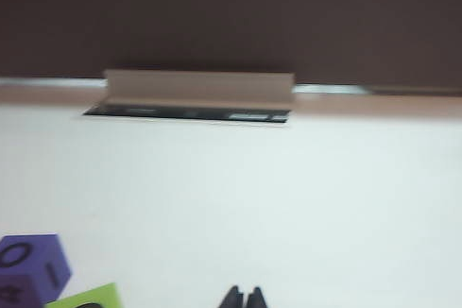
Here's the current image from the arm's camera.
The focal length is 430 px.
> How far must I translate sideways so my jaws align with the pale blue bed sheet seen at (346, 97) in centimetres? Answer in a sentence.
I'd need a view that shows the pale blue bed sheet, and this one doesn't.
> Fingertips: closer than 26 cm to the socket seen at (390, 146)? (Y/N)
I'd need a view that shows the socket, and this one doesn't.
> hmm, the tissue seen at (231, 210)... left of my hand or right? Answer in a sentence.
This image doesn't seem to have a tissue in it.
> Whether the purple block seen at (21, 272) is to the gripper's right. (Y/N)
N
